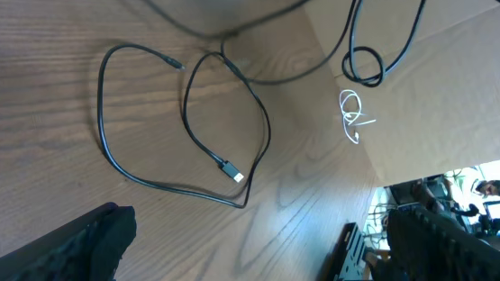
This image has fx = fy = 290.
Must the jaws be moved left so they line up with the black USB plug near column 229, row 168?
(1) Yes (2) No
(1)
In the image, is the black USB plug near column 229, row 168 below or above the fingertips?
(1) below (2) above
(2)
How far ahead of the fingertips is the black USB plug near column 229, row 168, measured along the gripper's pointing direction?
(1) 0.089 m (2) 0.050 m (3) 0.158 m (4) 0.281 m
(4)
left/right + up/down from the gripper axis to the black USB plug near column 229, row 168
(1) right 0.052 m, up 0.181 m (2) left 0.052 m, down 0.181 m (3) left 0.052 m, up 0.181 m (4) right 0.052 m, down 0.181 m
(2)
